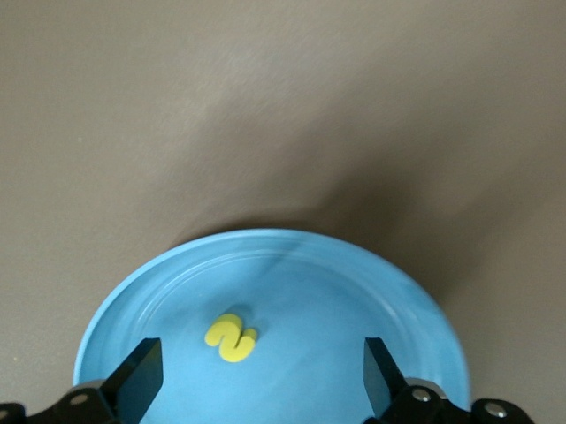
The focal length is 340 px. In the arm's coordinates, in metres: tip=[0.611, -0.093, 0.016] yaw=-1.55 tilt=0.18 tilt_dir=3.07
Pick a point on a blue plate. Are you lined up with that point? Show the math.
Blue plate: pixel (315, 295)
Going straight down, the gripper lands at: (266, 322)
Offset right in the picture ≈ 0.026 m
Offset up in the picture ≈ 0.016 m
Picture right, in the arm's axes = (cos(yaw), sin(yaw)) = (cos(-1.55), sin(-1.55)) = (0.021, -1.000)
Picture up, in the arm's axes = (-sin(yaw), cos(yaw)) = (1.000, 0.021)
Move = offset right * picture right + offset up * picture up = 0.026 * (0.021, -1.000) + 0.016 * (1.000, 0.021) = (0.017, -0.026) m
New position = tip + move = (0.611, -0.093) + (0.017, -0.026) = (0.628, -0.119) m
Length of the move = sqrt(0.017^2 + (-0.026)^2) = 0.031 m
Lined up (within 0.02 m)? 0.031 >= 0.02, so no
